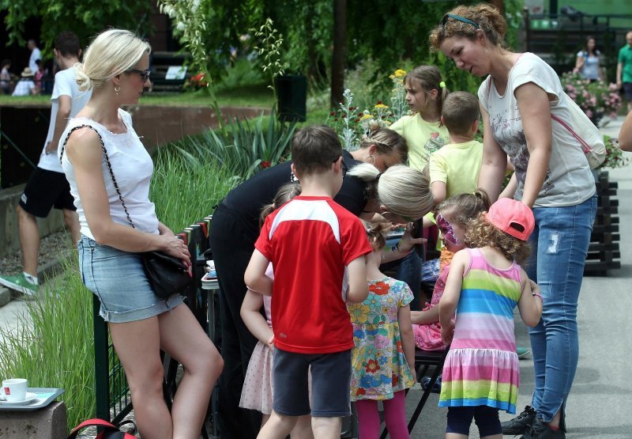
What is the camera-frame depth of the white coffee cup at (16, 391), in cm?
695.1
